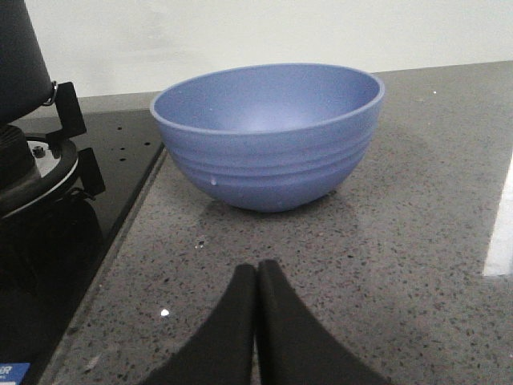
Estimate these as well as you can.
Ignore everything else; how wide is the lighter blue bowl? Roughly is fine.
Around 12 cm
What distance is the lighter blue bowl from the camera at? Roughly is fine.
Around 19 cm
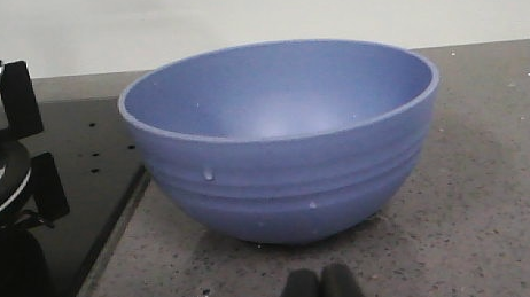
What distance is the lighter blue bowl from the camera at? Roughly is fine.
Around 20 cm
